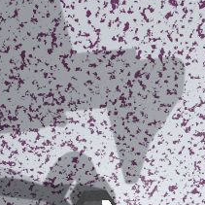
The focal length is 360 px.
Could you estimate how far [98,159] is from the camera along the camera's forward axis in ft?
0.56

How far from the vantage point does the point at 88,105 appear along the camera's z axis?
163 mm

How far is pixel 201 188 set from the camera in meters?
0.18

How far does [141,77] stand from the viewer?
0.16 meters
